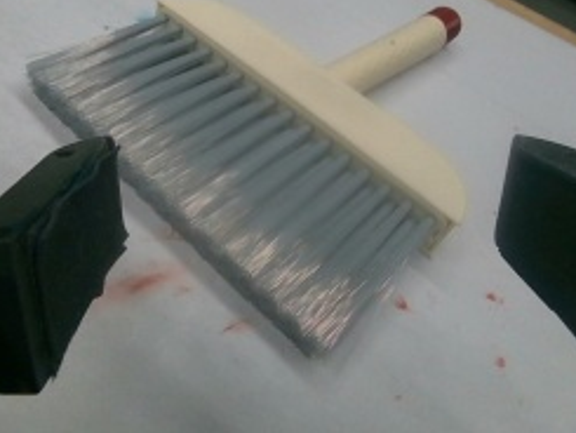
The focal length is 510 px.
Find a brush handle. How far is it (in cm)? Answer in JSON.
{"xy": [379, 62], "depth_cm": 25.3}
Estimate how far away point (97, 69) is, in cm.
20.1
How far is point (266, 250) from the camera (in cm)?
16.3
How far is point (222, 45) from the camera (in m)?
0.219
